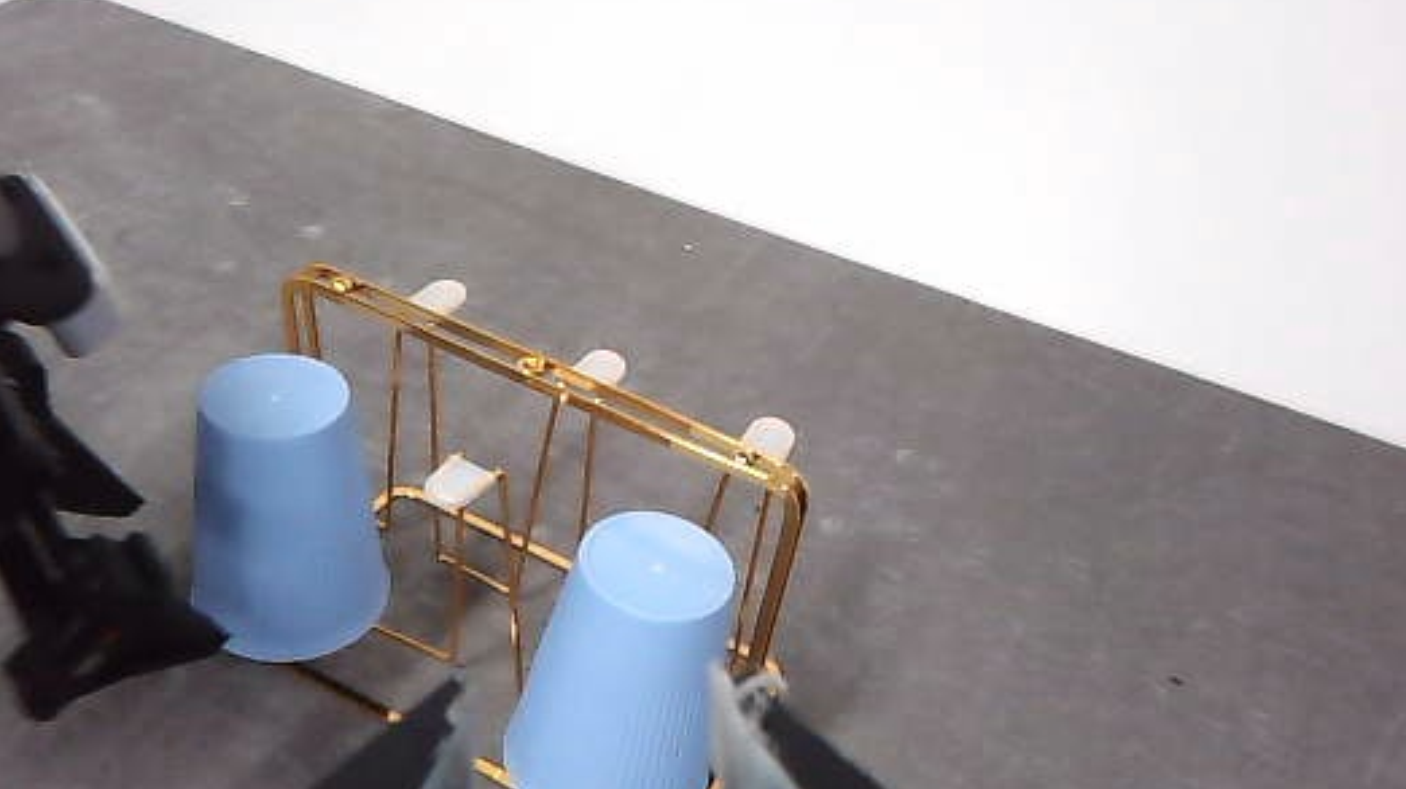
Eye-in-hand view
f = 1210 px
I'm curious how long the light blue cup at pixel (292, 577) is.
124 mm
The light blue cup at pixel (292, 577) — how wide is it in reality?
63 mm
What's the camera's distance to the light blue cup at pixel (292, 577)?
469 mm
